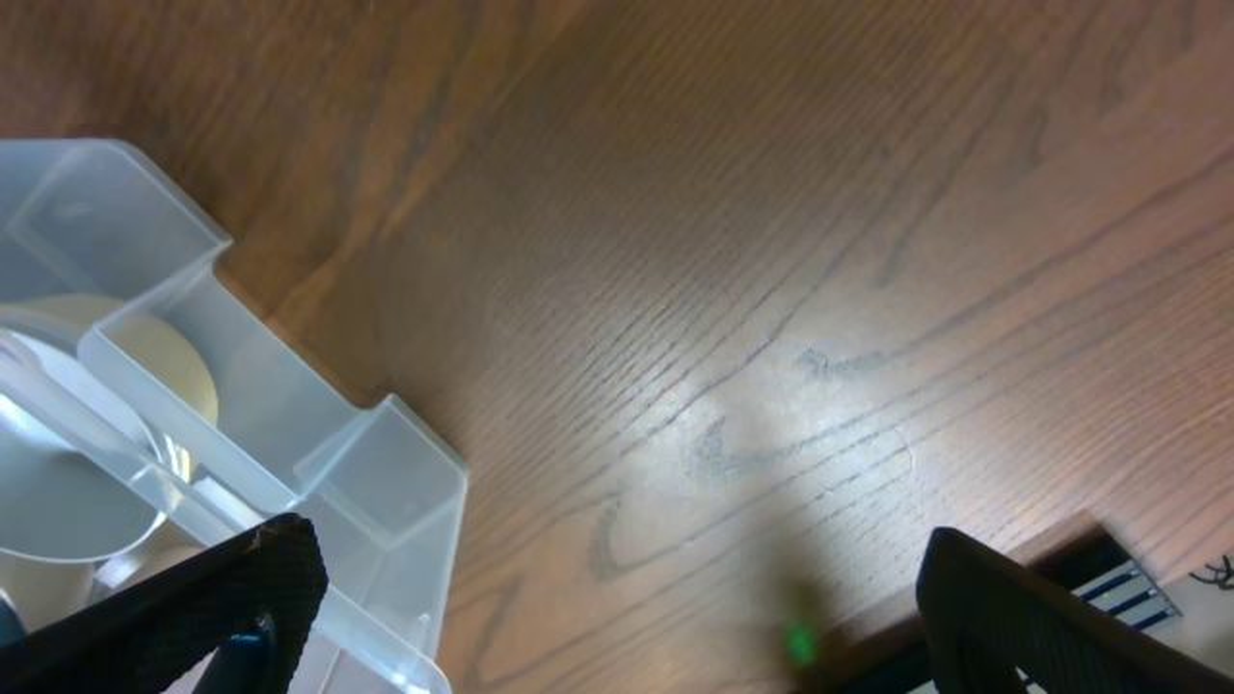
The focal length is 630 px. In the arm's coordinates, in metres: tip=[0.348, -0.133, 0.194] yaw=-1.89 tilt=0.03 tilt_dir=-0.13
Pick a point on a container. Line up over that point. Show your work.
Container: at (108, 234)
Spot straight below the gripper: (616, 244)
Offset right in the image ≈ -0.236 m
Offset up in the image ≈ 0.004 m
Image right, in the arm's axes = (cos(yaw), sin(yaw)) = (cos(-1.89), sin(-1.89)) = (-0.314, -0.949)
Image up, in the arm's axes = (-sin(yaw), cos(yaw)) = (0.949, -0.314)
Move = offset right * image right + offset up * image up = -0.236 * (-0.314, -0.949) + 0.004 * (0.949, -0.314) = (0.078, 0.223) m
New position = tip + move = (0.348, -0.133) + (0.078, 0.223) = (0.426, 0.090) m
Distance to move = sqrt(0.078^2 + 0.223^2) = 0.236 m
Already lined up (within 0.02 m)? 0.236 >= 0.02, so no
